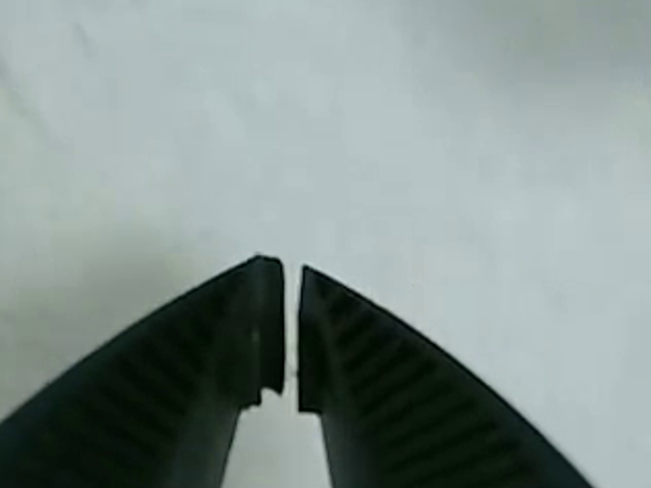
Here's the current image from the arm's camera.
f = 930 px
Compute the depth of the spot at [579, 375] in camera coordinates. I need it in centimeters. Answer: approximately 15.7 centimeters
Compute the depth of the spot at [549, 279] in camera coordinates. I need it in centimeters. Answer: approximately 16.1 centimeters
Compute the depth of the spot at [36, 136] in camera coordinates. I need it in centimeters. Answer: approximately 17.2 centimeters
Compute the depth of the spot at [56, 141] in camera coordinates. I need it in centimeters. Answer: approximately 17.2 centimeters
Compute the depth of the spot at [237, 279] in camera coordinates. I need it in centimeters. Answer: approximately 12.7 centimeters
